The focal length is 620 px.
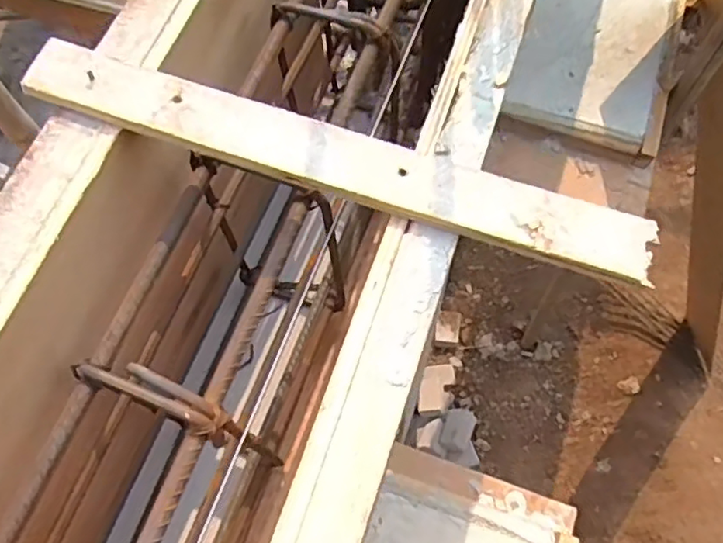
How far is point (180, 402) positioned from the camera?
36.7 cm

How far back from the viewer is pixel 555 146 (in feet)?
4.868

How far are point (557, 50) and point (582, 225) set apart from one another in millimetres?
1329

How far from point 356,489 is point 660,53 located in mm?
1583

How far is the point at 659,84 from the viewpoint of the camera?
1504 millimetres

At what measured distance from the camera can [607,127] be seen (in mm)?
1473

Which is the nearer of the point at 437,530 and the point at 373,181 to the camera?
the point at 373,181

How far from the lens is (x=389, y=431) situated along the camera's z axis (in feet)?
1.064

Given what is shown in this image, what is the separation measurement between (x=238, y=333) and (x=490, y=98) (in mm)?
227

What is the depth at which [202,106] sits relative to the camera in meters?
0.389

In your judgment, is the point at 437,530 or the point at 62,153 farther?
the point at 437,530

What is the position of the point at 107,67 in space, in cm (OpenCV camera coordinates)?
(-16.5, -13.3, 40.0)

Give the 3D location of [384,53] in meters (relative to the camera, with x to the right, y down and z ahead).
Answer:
(0.018, -0.174, 0.494)

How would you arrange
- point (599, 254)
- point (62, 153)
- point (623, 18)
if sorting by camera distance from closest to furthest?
1. point (599, 254)
2. point (62, 153)
3. point (623, 18)

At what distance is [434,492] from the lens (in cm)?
117.2

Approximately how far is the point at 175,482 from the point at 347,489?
0.380 ft

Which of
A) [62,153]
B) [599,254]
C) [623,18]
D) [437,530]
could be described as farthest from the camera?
[623,18]

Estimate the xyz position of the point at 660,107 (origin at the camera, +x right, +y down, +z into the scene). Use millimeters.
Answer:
(720, -395, 1483)

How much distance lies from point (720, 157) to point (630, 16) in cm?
51.2

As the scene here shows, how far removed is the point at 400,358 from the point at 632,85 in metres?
1.437

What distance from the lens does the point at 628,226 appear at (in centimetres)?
35.4

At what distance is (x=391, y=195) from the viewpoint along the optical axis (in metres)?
0.365

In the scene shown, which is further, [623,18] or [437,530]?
[623,18]
